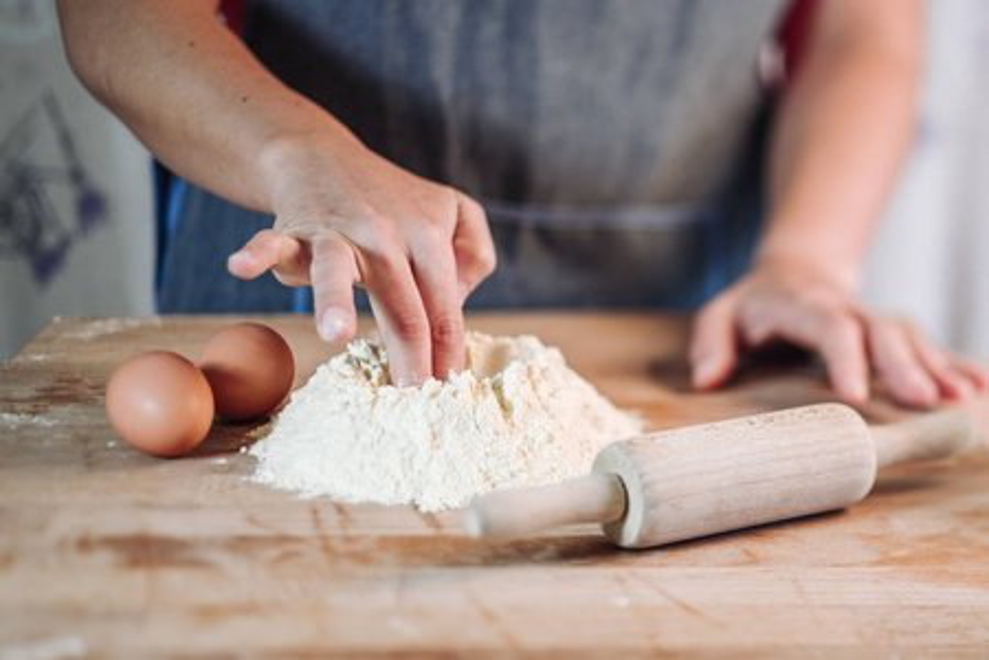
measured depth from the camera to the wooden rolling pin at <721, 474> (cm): 61.1
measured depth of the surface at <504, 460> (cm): 64.3
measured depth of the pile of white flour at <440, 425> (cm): 63.9
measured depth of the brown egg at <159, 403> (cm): 62.8
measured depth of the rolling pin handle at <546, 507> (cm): 57.0
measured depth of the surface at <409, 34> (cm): 89.8
